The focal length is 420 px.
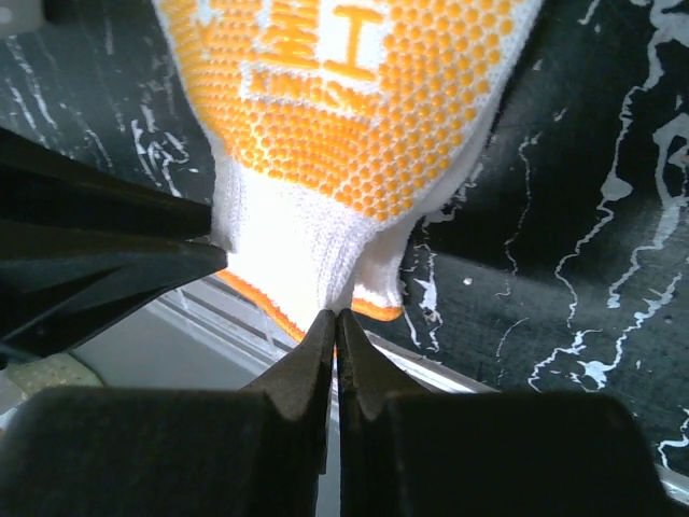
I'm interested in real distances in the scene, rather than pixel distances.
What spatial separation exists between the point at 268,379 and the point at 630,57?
0.109 metres

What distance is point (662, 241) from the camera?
11.4cm

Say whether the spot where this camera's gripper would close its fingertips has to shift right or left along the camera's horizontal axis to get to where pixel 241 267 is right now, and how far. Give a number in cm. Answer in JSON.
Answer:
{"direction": "left", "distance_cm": 3.9}

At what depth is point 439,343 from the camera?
18.8cm

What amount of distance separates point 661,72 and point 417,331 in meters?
0.128

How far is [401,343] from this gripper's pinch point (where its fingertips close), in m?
0.064

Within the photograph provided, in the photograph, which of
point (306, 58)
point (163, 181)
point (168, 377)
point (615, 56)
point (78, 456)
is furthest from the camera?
point (168, 377)

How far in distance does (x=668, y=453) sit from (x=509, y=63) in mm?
148

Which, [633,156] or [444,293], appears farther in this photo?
[444,293]

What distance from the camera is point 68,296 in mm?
153

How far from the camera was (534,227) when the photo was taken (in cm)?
13.3

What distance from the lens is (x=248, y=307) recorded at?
0.271 metres

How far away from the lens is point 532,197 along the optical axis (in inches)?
5.06

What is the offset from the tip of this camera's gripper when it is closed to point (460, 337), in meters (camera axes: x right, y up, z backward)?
(0.051, -0.012, -0.029)

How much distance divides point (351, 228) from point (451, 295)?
5.7cm

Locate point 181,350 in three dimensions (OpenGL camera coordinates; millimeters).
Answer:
(-151, -80, -387)

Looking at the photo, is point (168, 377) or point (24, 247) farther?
point (168, 377)

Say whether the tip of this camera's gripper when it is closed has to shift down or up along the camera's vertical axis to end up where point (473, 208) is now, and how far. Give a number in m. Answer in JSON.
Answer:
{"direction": "up", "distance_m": 0.038}

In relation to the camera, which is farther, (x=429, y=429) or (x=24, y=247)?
(x=24, y=247)

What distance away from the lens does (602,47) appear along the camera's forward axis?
0.099 meters

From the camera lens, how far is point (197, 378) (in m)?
0.403

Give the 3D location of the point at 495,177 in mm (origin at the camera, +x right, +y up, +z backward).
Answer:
(47, 27, -131)

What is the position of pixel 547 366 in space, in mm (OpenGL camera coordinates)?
(77, -40, -160)

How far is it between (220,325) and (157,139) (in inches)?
5.58

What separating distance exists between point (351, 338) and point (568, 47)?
91 mm

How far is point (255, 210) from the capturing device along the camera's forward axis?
156 mm

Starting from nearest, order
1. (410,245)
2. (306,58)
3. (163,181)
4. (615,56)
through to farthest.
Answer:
(615,56) < (306,58) < (410,245) < (163,181)
